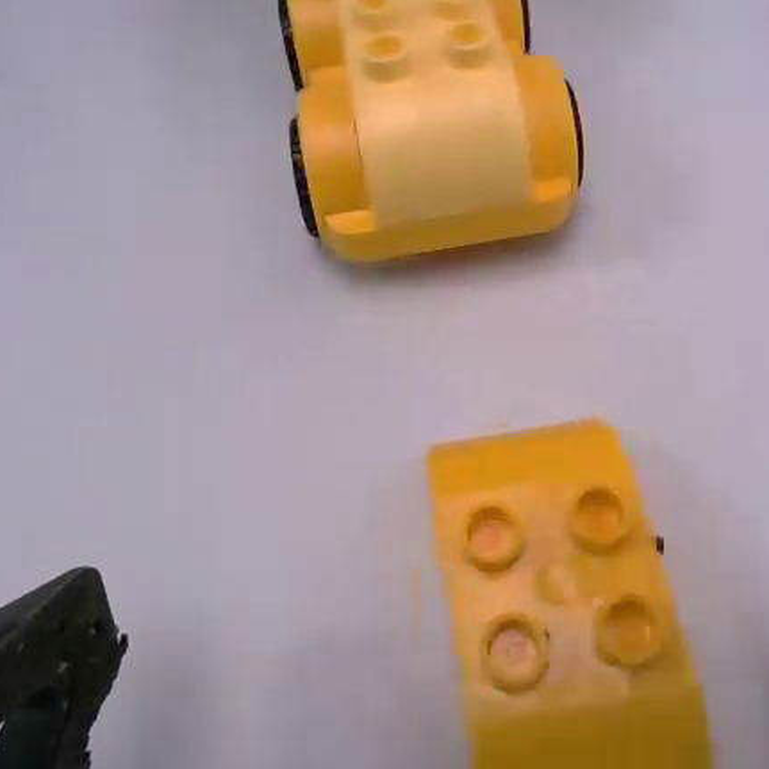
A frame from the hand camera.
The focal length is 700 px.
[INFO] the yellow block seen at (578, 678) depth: 90 millimeters
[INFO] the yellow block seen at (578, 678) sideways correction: 16 millimeters to the right
